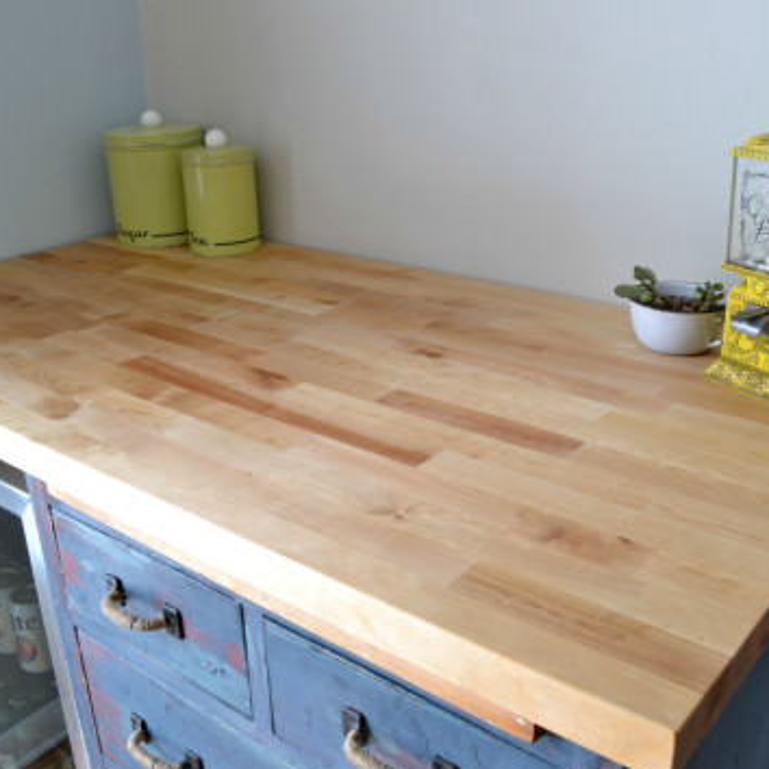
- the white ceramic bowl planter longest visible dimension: 0.11 m
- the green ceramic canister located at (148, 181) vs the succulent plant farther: the green ceramic canister
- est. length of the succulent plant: 0.11 m
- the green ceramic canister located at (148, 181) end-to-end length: 0.18 m
